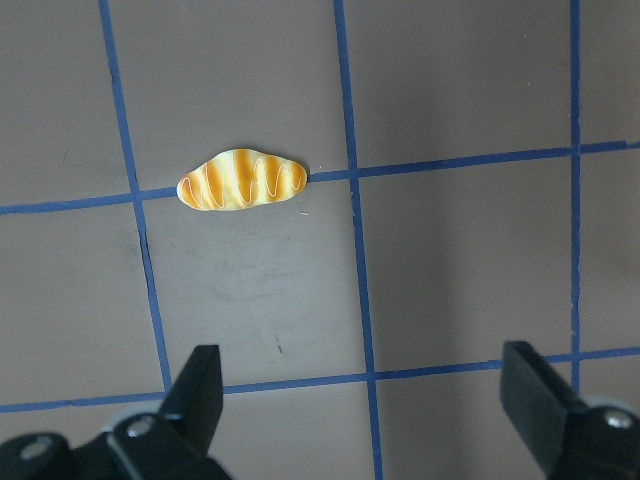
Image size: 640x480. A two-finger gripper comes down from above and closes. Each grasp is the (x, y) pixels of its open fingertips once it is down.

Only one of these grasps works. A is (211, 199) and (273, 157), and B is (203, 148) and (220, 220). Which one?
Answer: B

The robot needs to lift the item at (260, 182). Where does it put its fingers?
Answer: [[234, 140], [249, 216]]

